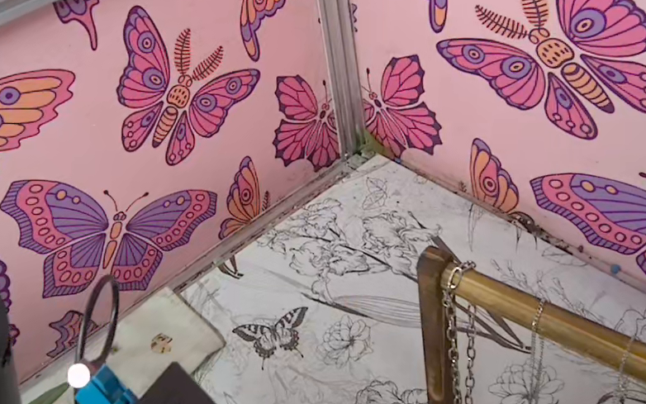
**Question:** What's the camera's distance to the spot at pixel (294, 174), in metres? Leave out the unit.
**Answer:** 0.893

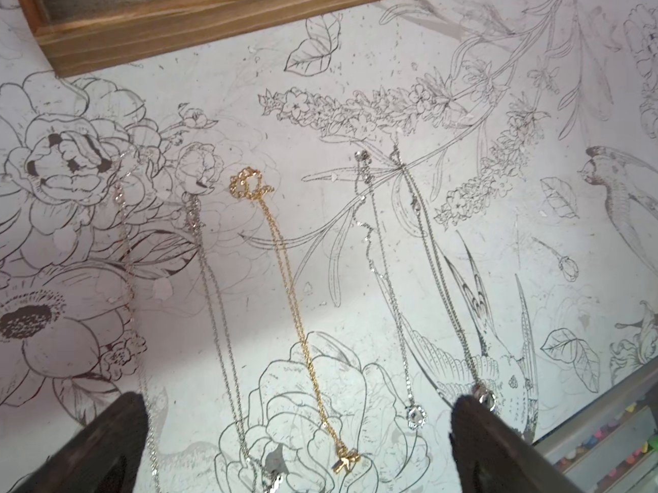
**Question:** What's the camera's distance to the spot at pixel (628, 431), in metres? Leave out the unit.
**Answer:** 0.315

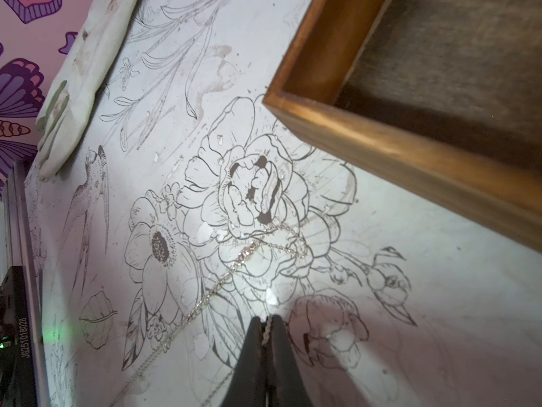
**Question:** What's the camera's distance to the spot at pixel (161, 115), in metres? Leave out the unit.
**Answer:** 0.182

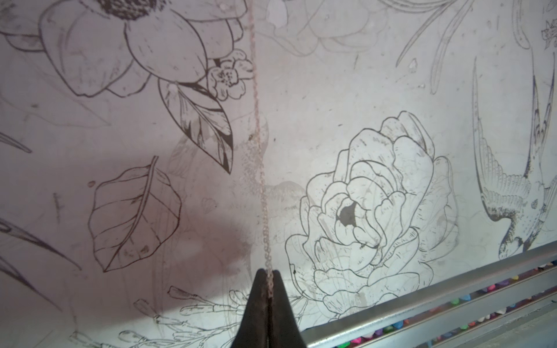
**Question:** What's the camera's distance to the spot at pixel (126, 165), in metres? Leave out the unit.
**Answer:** 0.093

